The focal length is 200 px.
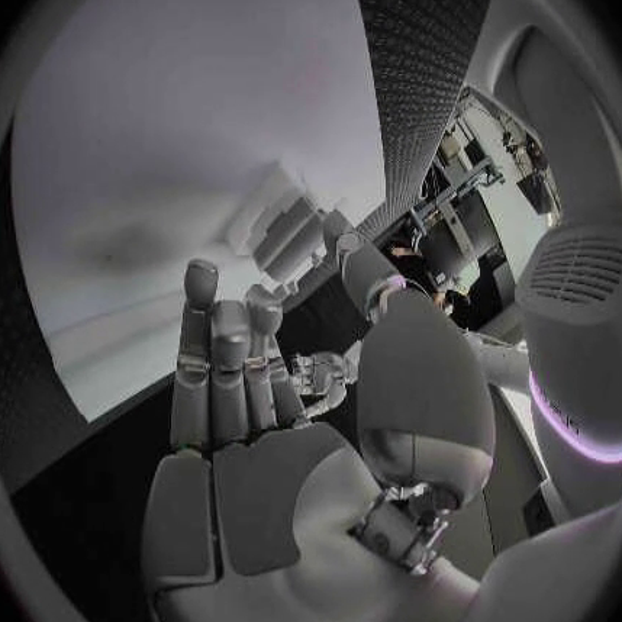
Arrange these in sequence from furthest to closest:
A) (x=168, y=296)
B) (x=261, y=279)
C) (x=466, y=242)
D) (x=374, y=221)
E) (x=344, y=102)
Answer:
1. (x=466, y=242)
2. (x=374, y=221)
3. (x=261, y=279)
4. (x=168, y=296)
5. (x=344, y=102)

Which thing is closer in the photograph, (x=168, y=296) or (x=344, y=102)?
(x=344, y=102)

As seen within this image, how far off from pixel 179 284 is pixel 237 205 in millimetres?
68

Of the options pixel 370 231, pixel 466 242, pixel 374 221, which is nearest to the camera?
pixel 374 221

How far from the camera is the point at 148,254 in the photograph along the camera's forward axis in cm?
8.0

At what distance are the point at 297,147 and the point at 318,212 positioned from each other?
1.75 inches

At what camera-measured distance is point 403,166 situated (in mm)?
231

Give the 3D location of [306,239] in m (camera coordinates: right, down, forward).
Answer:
(-0.003, -0.042, 0.141)

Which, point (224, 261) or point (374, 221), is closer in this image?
point (224, 261)

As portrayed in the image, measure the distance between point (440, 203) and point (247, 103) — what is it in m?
1.38

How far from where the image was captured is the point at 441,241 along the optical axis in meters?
1.10

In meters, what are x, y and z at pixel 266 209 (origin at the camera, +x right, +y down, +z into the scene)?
(-0.027, -0.048, 0.107)

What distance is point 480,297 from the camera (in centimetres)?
245.9

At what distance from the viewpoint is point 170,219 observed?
76mm

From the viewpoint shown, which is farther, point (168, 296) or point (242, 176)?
point (168, 296)

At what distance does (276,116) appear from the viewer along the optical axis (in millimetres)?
70

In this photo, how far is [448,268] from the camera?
1131 millimetres

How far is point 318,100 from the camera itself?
7.4 centimetres

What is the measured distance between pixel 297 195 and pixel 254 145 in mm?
42

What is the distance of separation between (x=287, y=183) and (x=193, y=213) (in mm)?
53

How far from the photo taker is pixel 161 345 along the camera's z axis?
0.17 meters

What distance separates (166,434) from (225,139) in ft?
1.52

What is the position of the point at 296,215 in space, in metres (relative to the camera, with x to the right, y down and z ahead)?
(-0.009, -0.051, 0.122)
